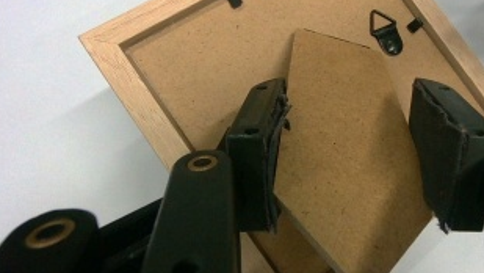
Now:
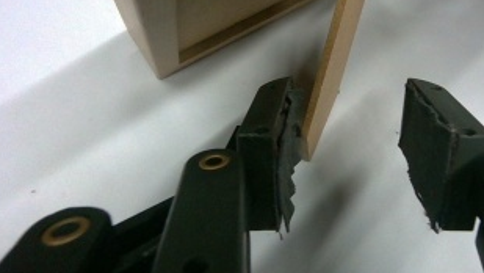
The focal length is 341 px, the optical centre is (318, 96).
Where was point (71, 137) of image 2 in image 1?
out of view
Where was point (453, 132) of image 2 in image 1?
on the gripper
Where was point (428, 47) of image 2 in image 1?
out of view
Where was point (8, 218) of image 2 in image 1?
out of view
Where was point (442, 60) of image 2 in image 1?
out of view
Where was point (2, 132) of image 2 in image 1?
out of view
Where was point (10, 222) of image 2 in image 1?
out of view
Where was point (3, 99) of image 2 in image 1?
out of view
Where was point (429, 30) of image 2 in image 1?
out of view
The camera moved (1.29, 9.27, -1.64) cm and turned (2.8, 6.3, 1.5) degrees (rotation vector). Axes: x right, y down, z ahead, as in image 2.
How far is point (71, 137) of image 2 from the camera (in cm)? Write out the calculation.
Match in image 1: out of view, so can't triangulate
Estimated depth ~ 12.2 cm
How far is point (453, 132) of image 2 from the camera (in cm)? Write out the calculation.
Match in image 1: it moves with the camera, so can't triangulate
Estimated depth ~ 6.5 cm
